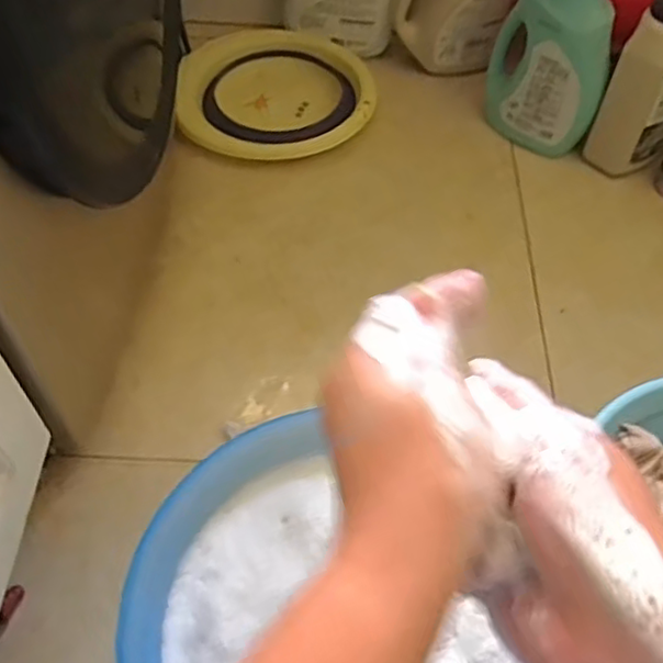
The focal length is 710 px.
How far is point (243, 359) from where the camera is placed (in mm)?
836

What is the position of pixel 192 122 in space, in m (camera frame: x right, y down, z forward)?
(-0.207, -0.312, 1.051)

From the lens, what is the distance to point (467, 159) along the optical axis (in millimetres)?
1061

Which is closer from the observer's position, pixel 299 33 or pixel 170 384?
pixel 170 384

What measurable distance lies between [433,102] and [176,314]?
556 millimetres

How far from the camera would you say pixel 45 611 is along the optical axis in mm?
669

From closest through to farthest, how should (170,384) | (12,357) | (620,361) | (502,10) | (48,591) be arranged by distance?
(12,357) < (48,591) < (170,384) < (620,361) < (502,10)

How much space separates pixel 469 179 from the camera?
1042mm

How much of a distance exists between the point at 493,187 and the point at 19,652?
32.46 inches

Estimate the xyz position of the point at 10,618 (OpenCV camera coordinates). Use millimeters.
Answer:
(-301, 269, 660)

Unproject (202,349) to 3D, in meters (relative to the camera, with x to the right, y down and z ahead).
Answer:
(-0.153, 0.021, 0.835)

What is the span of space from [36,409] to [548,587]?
52.1 cm

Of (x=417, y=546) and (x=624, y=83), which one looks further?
(x=624, y=83)

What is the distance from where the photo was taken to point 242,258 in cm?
93.2

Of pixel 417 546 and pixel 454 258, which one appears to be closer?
pixel 417 546

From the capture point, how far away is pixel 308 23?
1188mm

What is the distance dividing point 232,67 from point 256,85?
0.151ft

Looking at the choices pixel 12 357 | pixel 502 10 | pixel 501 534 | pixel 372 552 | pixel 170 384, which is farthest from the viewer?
pixel 502 10

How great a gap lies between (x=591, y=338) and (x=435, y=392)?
738 mm

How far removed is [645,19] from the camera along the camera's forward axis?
0.92 m

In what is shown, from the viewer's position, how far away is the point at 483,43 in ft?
3.74

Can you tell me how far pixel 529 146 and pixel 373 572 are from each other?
1.00 meters

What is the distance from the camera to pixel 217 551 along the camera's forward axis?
632 millimetres
